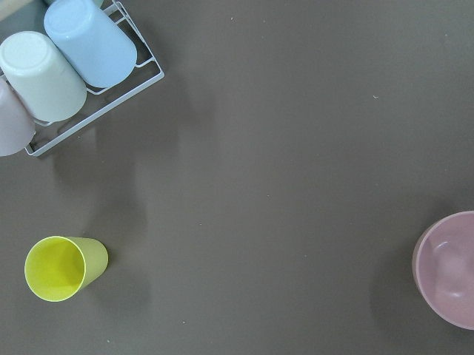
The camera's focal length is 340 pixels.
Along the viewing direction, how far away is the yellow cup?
44.8 centimeters

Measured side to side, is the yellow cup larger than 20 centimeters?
no

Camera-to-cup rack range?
48.1 centimeters

